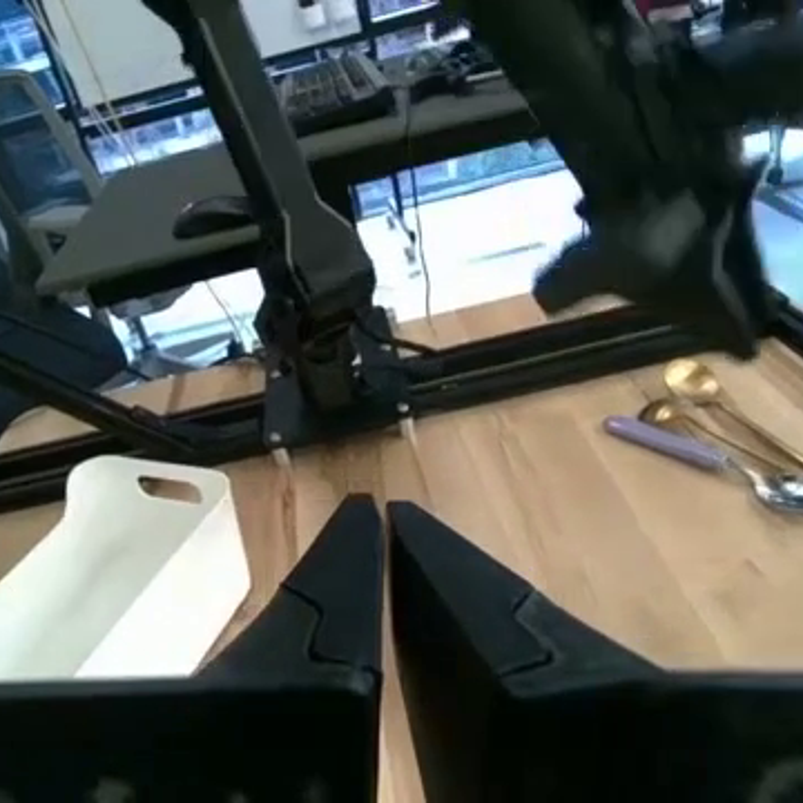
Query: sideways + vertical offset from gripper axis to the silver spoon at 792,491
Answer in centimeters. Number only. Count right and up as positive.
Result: 27.4, -15.2
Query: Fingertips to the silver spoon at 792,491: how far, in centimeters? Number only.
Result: 43.2
